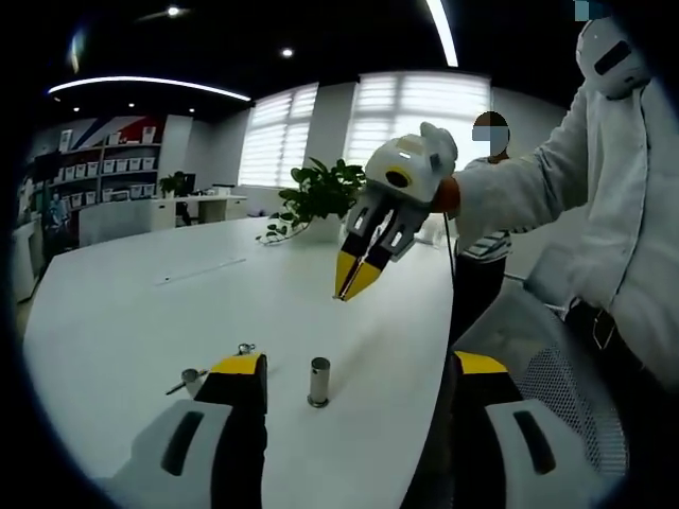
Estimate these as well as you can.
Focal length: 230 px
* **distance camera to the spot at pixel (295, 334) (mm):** 340
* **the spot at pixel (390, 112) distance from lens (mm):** 2300
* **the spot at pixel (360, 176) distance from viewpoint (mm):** 901
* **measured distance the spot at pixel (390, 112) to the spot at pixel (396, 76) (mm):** 582
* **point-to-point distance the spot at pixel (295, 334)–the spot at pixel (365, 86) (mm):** 3179
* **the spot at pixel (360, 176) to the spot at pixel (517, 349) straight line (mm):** 848
